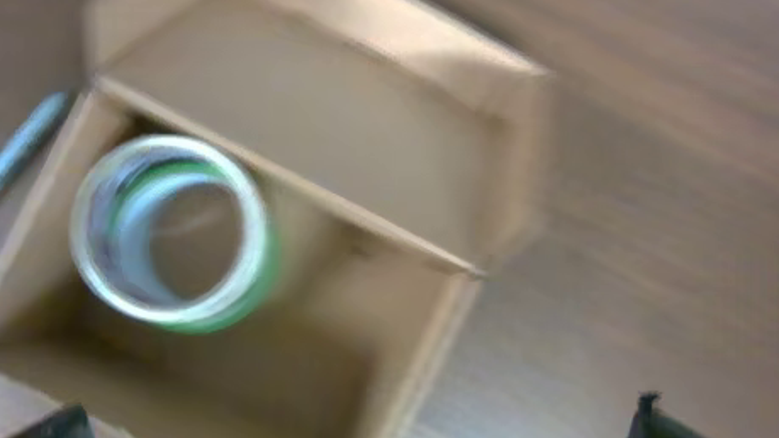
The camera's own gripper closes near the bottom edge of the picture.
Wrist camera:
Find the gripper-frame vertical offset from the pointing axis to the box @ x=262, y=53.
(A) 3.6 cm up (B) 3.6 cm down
A
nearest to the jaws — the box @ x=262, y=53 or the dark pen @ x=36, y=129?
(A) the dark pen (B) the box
B
